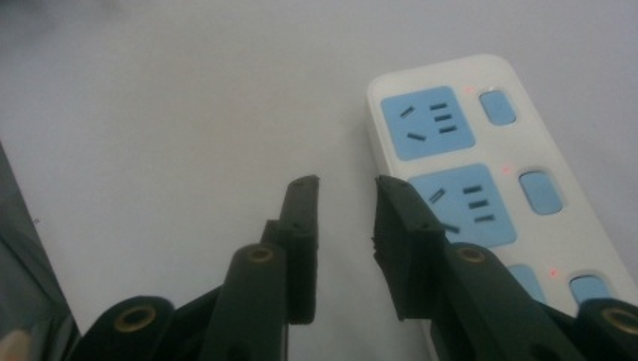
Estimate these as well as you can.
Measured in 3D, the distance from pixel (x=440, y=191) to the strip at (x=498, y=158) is 3 centimetres.
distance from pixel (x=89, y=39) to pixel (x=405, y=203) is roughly 26 centimetres
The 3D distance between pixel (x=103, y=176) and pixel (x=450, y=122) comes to 19 centimetres.
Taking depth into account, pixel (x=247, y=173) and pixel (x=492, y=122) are 12 centimetres apart.
